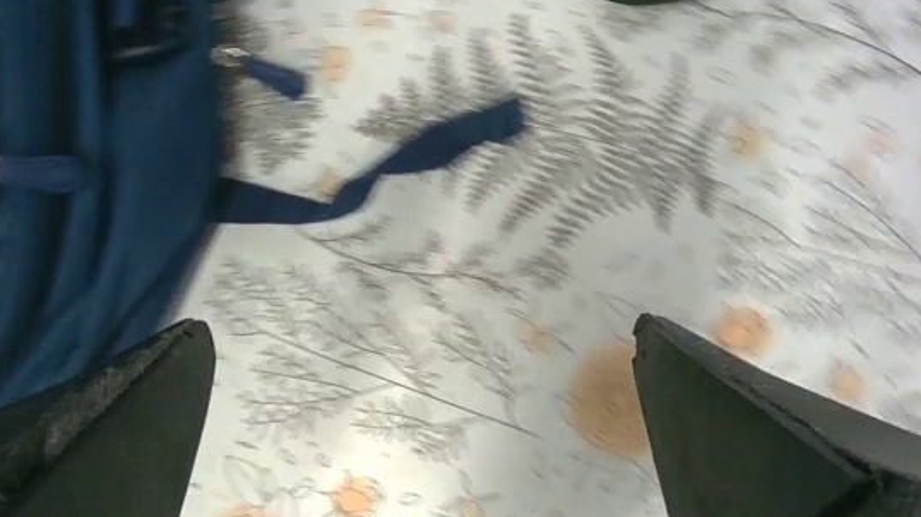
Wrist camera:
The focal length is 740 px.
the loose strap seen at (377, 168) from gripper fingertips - 19 cm
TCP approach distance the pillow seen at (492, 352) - No pillow in this image
